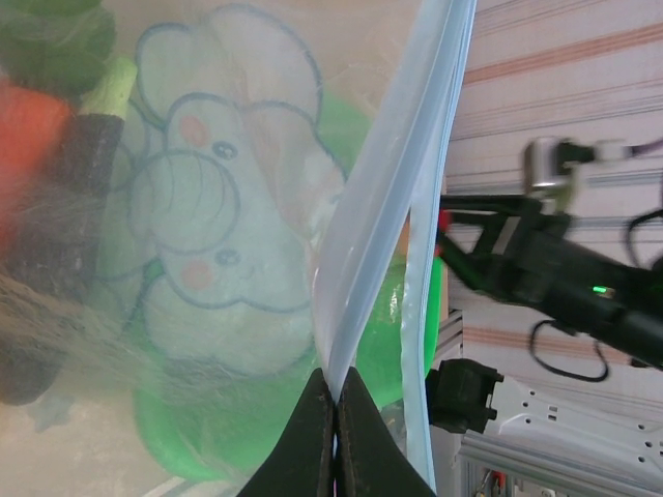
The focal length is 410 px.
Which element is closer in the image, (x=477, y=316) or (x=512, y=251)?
(x=512, y=251)

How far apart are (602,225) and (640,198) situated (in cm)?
6.8

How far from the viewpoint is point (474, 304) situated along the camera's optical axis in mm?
833

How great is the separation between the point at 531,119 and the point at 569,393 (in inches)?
20.28

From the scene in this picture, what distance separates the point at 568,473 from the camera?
74.0cm

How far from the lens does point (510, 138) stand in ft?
2.523

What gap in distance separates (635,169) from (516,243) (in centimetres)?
57.0

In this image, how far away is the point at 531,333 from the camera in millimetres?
773

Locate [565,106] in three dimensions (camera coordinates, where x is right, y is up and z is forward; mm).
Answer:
(423, 249, 711)

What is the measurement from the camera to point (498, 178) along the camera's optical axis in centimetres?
78.6

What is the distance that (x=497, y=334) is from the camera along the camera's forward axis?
31.93 inches

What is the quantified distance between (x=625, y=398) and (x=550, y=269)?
0.632 m

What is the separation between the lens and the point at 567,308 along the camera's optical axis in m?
0.272

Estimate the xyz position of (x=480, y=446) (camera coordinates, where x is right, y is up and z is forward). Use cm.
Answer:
(31.6, -41.5, 82.8)

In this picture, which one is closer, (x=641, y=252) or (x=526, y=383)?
(x=641, y=252)

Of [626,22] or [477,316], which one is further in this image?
[477,316]

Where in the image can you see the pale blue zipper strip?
(408, 177)

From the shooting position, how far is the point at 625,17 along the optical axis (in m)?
0.652
